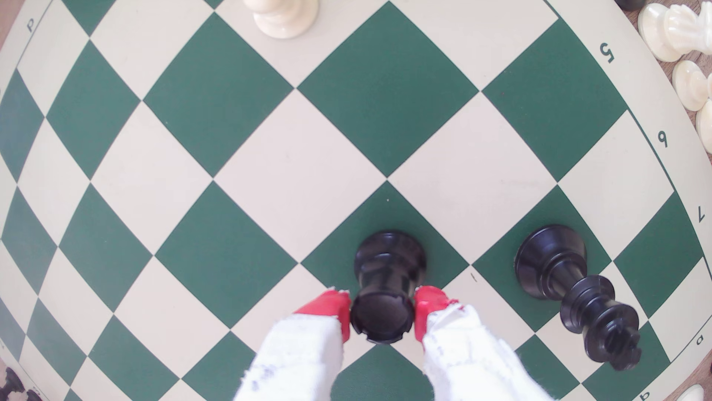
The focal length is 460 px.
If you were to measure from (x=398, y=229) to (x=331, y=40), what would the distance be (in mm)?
59

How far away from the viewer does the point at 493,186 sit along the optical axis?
5.19 inches

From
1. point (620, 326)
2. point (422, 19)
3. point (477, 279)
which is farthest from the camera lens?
point (477, 279)

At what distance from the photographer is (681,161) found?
127mm

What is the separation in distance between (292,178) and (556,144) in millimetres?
80

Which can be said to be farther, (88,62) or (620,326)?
(88,62)

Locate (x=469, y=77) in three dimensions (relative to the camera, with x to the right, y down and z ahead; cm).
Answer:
(2.7, -3.8, 12.4)

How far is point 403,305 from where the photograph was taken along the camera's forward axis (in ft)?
0.35

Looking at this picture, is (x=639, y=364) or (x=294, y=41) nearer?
(x=294, y=41)

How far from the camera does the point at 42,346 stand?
0.16 metres

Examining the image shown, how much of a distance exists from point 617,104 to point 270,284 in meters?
0.13

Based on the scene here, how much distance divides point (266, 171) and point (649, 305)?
147 millimetres

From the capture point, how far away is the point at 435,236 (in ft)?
0.45

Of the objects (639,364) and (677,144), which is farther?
(639,364)

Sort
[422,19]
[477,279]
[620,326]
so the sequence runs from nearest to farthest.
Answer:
[620,326], [422,19], [477,279]

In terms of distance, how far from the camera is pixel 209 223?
0.448ft

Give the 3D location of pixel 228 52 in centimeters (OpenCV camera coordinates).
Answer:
(-4.3, -4.7, 12.2)

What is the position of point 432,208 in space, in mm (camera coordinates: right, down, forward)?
(17, -1, 134)

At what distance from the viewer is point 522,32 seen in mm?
119

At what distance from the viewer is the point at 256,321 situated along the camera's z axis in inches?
5.73

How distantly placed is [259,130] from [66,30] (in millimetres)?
95

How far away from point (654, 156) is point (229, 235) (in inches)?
5.65

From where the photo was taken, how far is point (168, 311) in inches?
5.75
